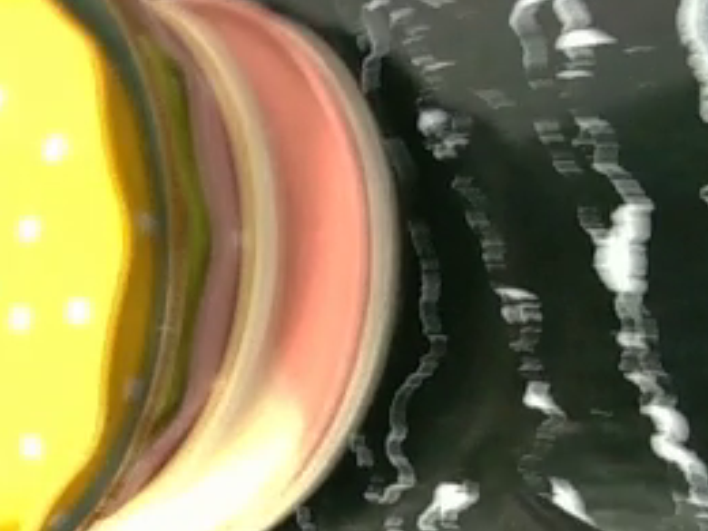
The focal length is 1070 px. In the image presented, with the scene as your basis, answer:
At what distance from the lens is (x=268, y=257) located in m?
0.333

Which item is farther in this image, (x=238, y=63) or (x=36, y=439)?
(x=238, y=63)

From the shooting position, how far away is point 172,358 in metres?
0.291

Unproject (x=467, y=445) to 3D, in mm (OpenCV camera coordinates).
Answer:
(38, 61, 363)

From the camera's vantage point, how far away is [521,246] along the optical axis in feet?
1.181

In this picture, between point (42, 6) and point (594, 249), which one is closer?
point (42, 6)

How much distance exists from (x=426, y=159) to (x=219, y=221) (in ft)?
0.321

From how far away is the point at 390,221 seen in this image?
34.8 cm

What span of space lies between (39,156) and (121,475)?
9.7 centimetres

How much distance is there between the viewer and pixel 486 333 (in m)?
0.364

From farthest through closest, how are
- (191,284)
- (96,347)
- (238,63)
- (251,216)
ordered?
1. (238,63)
2. (251,216)
3. (191,284)
4. (96,347)

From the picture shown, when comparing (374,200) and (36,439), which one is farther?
(374,200)

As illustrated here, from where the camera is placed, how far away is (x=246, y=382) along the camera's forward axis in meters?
0.334

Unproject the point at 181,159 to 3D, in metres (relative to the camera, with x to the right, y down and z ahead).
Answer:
(-0.049, -0.030, 0.303)

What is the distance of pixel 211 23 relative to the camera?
14.58 inches

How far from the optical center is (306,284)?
345 mm

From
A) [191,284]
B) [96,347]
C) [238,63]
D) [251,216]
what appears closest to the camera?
[96,347]

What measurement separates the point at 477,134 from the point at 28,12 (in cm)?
15.4

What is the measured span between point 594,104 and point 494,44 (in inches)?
1.71

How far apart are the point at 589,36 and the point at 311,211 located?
0.339ft

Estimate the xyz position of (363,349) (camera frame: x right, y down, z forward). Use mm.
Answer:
(3, 26, 333)

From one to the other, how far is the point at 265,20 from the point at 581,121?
0.357ft

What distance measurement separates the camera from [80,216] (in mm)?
297
